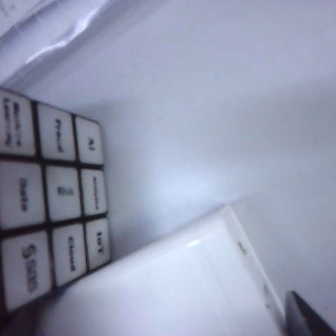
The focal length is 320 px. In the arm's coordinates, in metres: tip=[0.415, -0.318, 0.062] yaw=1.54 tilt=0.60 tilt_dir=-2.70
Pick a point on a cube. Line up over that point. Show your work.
Cube: at (39, 195)
Spot straight below the gripper: (160, 295)
Offset right in the picture ≈ -0.033 m
Offset up in the picture ≈ 0.029 m
Picture right, in the arm's axes = (cos(yaw), sin(yaw)) = (cos(1.54), sin(1.54)) = (0.031, 1.000)
Picture up, in the arm's axes = (-sin(yaw), cos(yaw)) = (-1.000, 0.031)
Move = offset right * picture right + offset up * picture up = -0.033 * (0.031, 1.000) + 0.029 * (-1.000, 0.031) = (-0.030, -0.032) m
New position = tip + move = (0.415, -0.318) + (-0.030, -0.032) = (0.385, -0.350) m
Distance to move = sqrt((-0.030)^2 + (-0.032)^2) = 0.044 m
Lined up before moving (within 0.02 m)? 0.044 >= 0.02, so no
